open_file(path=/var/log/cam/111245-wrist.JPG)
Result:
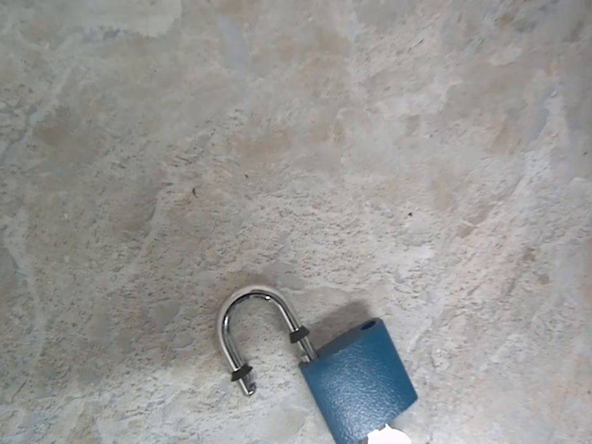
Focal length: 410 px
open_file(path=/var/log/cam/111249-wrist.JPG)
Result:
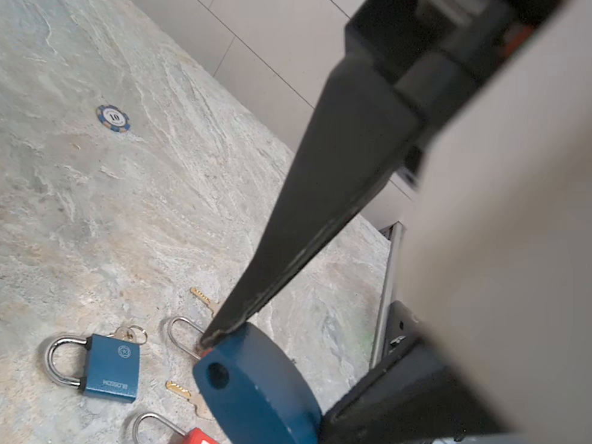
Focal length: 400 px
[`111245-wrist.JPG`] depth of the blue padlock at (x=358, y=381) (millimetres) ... 154
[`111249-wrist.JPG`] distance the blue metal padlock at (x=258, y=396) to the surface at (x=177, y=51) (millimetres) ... 669
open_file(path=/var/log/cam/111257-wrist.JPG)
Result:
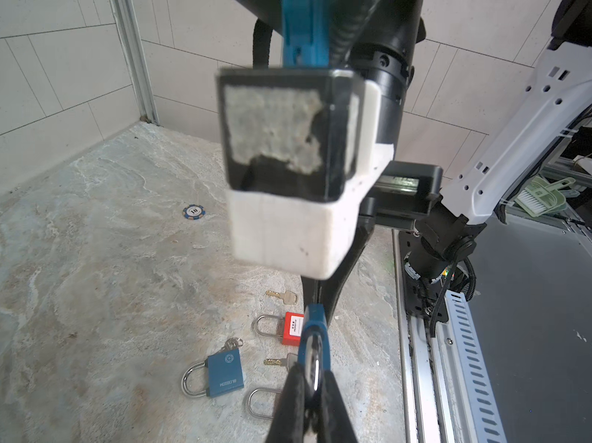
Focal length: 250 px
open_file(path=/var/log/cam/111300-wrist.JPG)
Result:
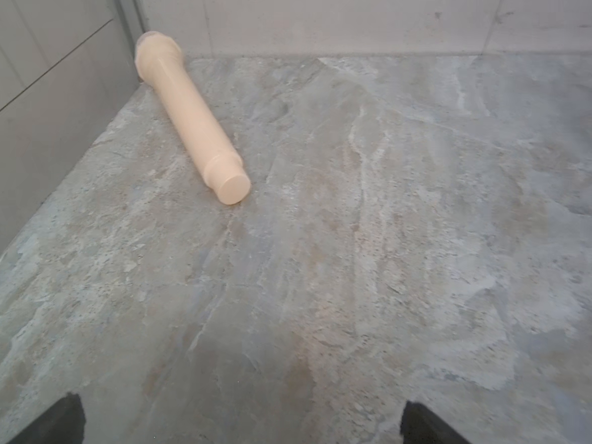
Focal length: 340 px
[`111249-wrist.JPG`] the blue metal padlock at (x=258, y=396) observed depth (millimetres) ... 92
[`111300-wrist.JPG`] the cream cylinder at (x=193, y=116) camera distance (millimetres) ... 266
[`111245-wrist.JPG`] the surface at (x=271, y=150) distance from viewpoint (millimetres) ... 169
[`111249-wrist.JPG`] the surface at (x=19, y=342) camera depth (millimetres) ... 245
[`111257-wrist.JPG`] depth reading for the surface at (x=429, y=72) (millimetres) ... 557
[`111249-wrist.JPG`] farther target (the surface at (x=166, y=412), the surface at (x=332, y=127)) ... surface at (x=166, y=412)
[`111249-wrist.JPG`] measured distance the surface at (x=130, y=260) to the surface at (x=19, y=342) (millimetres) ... 126
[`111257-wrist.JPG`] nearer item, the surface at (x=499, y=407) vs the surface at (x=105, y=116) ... surface at (x=499, y=407)
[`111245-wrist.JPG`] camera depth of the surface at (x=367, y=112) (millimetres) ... 177
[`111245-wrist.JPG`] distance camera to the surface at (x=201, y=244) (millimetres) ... 162
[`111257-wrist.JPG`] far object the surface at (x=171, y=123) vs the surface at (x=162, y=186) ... surface at (x=171, y=123)
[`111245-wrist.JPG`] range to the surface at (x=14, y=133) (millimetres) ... 154
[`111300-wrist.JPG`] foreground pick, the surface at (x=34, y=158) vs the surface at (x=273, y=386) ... surface at (x=273, y=386)
